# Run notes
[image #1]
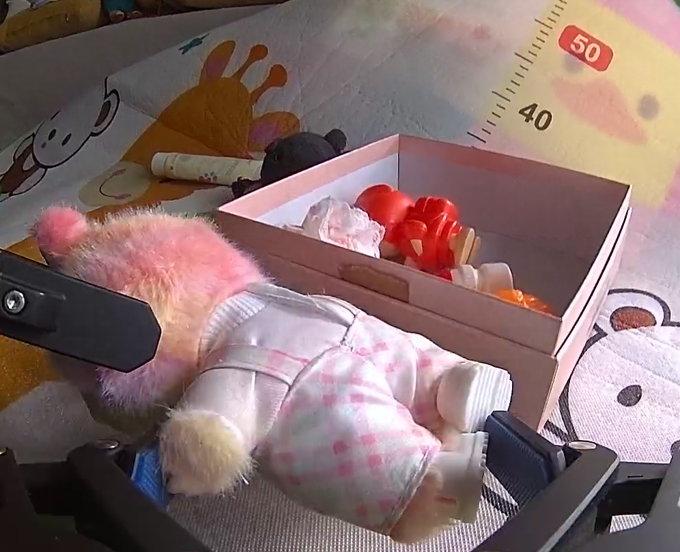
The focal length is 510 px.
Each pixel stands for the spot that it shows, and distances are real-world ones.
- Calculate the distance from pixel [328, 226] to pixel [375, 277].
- About 5.7 cm.
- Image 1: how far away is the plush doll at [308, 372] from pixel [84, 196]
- About 50.6 cm.
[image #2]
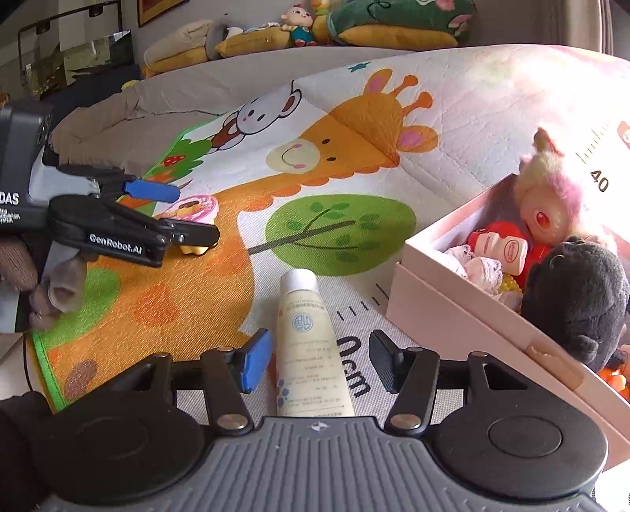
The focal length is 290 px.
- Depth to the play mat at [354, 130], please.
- About 44.4 cm.
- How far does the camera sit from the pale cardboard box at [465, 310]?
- About 14.2 cm.
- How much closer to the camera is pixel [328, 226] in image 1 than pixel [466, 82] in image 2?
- 4.4 cm.
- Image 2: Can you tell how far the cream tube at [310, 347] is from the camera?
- About 13.3 cm.
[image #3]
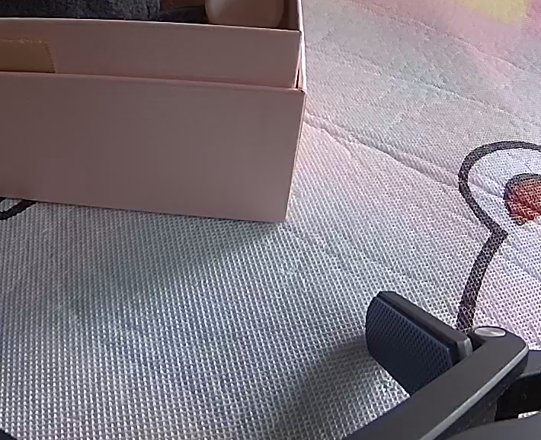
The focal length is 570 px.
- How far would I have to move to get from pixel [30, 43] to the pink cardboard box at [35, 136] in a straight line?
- About 3.0 cm.
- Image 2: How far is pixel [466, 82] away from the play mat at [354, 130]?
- About 20.0 cm.
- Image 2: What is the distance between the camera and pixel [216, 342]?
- About 18.9 cm.
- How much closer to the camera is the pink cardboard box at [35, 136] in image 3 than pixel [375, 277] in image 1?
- 6.9 cm.
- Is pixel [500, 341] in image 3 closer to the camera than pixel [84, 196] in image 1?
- Yes.
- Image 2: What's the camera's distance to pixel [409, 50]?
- About 78.2 cm.
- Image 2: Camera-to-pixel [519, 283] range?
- About 17.2 cm.
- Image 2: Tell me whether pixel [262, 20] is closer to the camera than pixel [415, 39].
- No.
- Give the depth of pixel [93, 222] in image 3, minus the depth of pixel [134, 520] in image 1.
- 10.9 cm.
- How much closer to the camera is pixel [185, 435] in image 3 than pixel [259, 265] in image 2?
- 12.0 cm.
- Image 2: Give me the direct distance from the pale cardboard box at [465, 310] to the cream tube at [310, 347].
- About 8.3 cm.
